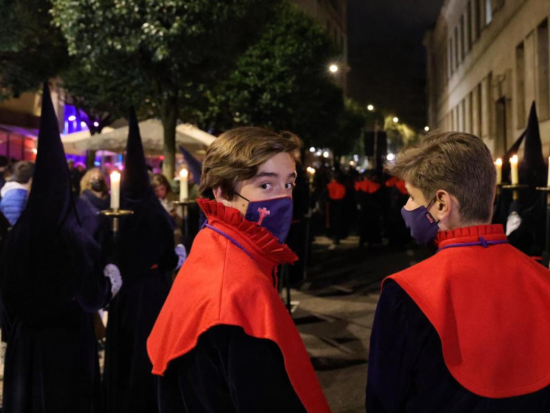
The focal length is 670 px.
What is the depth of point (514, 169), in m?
5.531
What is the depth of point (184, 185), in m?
4.918
